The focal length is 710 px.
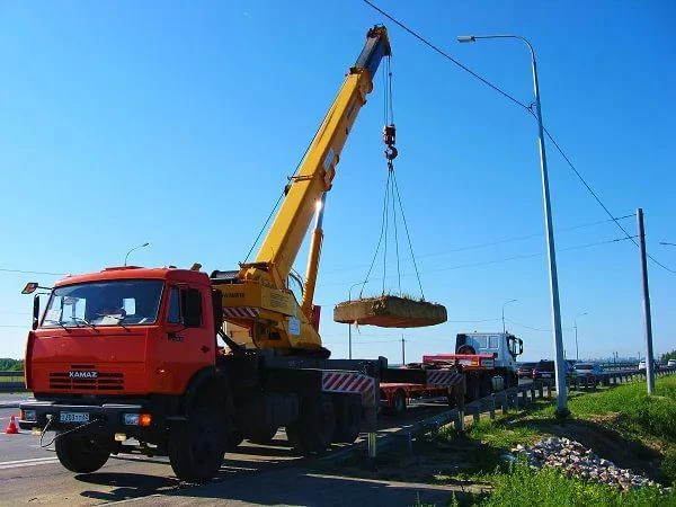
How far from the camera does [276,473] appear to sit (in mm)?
10664

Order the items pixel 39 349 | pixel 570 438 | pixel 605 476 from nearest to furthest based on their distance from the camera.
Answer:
pixel 39 349 → pixel 605 476 → pixel 570 438

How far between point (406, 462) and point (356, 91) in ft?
30.8

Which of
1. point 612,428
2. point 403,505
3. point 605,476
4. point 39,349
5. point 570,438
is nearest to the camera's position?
point 403,505

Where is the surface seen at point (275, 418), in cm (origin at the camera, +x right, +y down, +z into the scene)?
(-105, 277, 1189)

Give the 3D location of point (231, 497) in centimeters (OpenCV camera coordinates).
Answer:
(-132, 301, 874)

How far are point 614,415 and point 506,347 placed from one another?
8311 millimetres

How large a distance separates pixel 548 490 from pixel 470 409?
31.0 ft

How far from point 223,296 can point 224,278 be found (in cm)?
40

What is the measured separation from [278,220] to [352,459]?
209 inches

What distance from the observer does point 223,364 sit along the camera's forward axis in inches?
468

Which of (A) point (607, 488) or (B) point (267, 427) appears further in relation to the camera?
(B) point (267, 427)

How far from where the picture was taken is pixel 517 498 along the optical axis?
7.38m

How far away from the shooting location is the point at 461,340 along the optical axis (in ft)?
101

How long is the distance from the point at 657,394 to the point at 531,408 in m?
8.36

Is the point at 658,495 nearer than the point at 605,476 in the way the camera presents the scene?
Yes

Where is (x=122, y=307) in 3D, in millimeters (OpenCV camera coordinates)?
(-3057, 758, 10023)

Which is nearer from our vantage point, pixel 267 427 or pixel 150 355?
pixel 150 355

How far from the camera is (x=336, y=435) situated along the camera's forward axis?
1427cm

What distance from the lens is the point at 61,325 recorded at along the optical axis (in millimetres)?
10180

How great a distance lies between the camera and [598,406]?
23172 millimetres

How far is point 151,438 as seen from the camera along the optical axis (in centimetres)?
966

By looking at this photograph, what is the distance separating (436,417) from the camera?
560 inches
